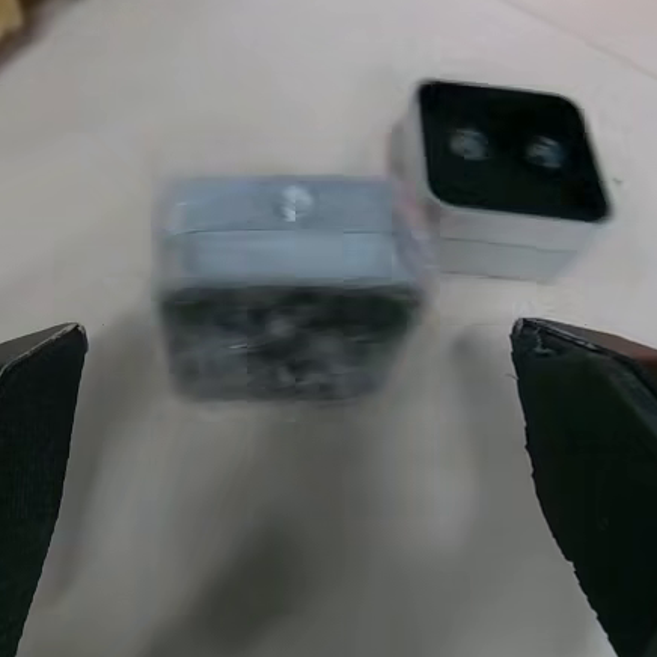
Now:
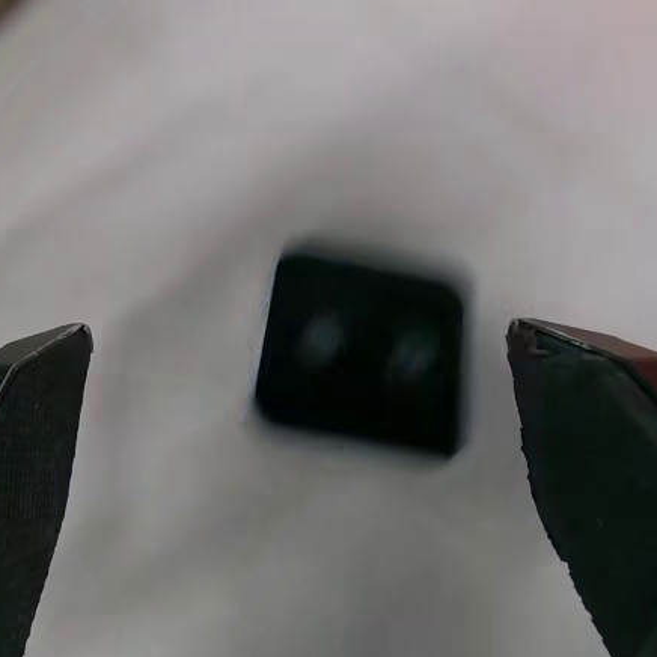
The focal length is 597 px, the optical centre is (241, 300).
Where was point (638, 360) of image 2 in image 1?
on the gripper
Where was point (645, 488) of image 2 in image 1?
on the gripper
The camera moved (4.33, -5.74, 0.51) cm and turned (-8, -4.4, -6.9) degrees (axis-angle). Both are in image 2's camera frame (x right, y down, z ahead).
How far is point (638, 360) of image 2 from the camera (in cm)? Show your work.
In image 1: it moves with the camera, so can't triangulate
Depth by eye ≈ 7.1 cm
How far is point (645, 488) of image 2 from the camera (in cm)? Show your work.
In image 1: it moves with the camera, so can't triangulate
Depth by eye ≈ 6.4 cm
